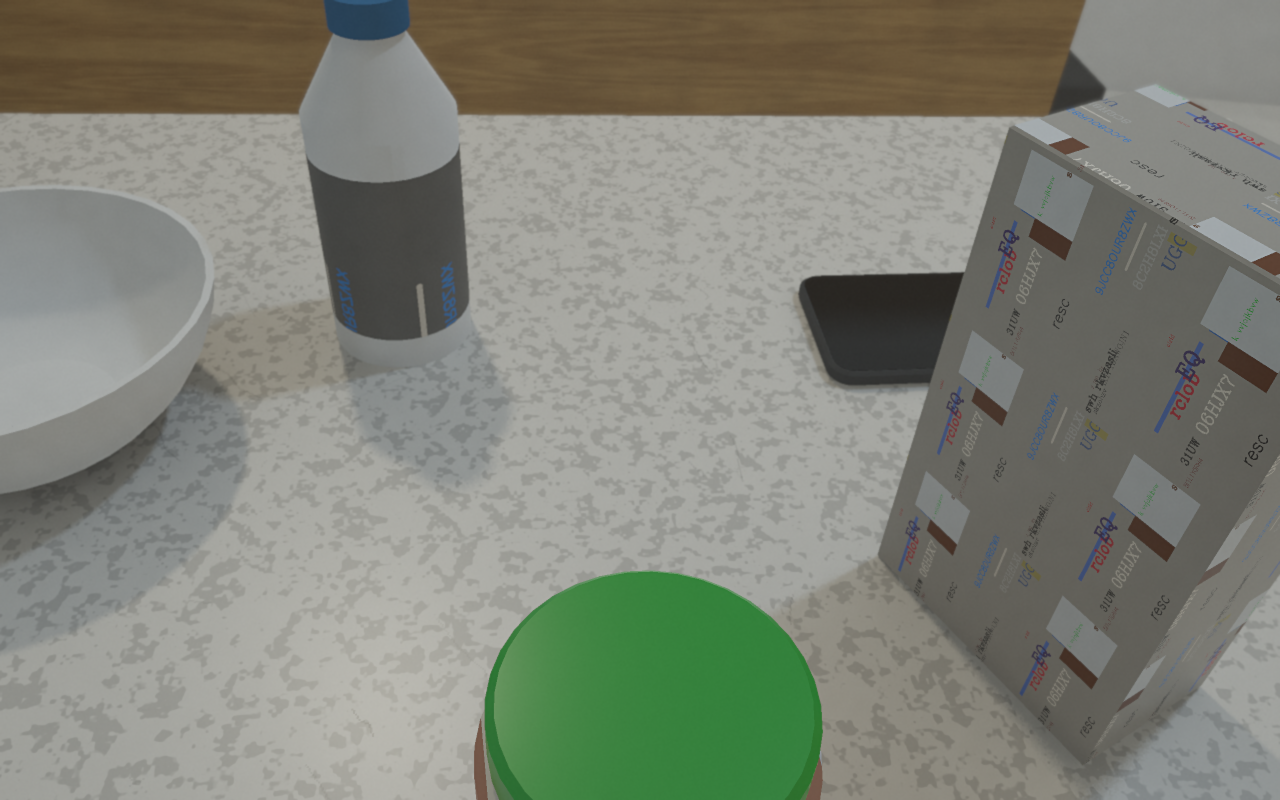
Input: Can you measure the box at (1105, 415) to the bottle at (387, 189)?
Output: roughly 266 mm
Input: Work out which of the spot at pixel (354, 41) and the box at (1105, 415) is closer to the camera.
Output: Going with the box at (1105, 415).
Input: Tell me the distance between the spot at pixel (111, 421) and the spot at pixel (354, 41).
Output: Around 159 mm, point to point.
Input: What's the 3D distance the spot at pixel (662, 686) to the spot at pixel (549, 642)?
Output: Best guess: 26 mm.
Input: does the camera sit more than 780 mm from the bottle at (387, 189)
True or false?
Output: false
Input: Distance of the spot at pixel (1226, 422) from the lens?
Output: Maybe 254 mm.
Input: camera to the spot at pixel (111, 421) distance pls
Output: Approximately 365 mm.
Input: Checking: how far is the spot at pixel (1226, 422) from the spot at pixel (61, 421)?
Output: It comes to 342 mm.
